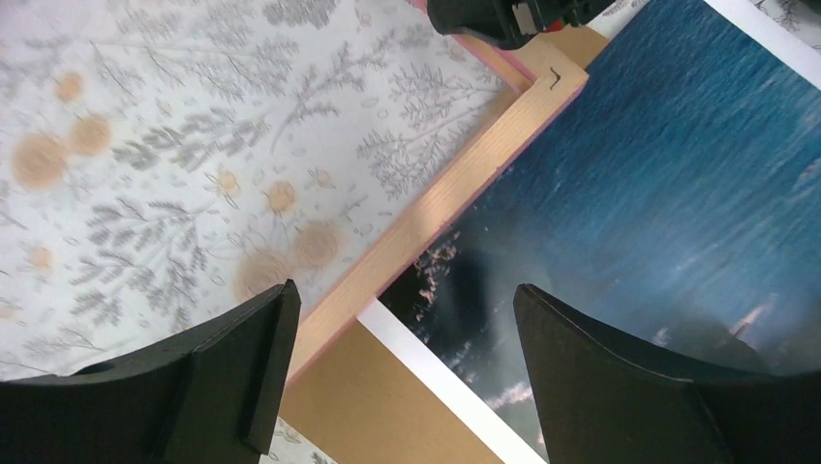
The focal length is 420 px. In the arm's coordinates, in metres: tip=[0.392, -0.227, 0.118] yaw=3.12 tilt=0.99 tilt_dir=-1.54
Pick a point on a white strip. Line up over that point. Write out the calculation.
White strip: at (466, 405)
Spot straight below the gripper: (423, 287)
Offset right in the picture ≈ 0.024 m
Offset up in the picture ≈ -0.068 m
Picture right, in the arm's axes = (cos(yaw), sin(yaw)) = (cos(3.12), sin(3.12)) = (-1.000, 0.022)
Picture up, in the arm's axes = (-sin(yaw), cos(yaw)) = (-0.022, -1.000)
Move = offset right * picture right + offset up * picture up = 0.024 * (-1.000, 0.022) + (-0.068) * (-0.022, -1.000) = (-0.023, 0.069) m
Target = tip + move = (0.392, -0.227) + (-0.023, 0.069) = (0.369, -0.158) m
Length of the move = sqrt((-0.023)^2 + 0.069^2) = 0.073 m
Lined up to begin with (within 0.02 m)? 0.073 >= 0.02, so no
